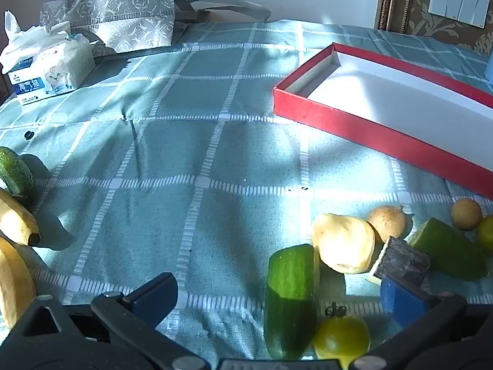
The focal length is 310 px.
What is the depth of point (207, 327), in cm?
18.5
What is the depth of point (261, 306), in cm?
19.3
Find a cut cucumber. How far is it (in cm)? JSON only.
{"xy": [292, 298], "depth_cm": 16.7}
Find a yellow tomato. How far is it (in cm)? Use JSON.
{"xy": [342, 337], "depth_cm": 15.5}
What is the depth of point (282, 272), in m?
0.180
